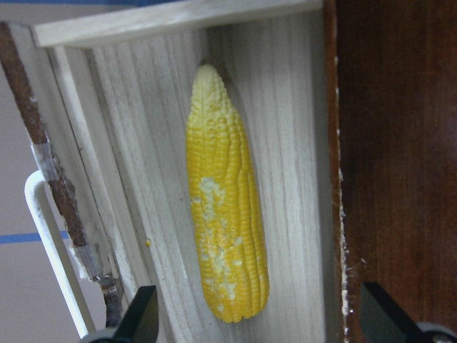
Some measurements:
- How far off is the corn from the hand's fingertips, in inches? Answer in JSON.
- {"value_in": 3.5}
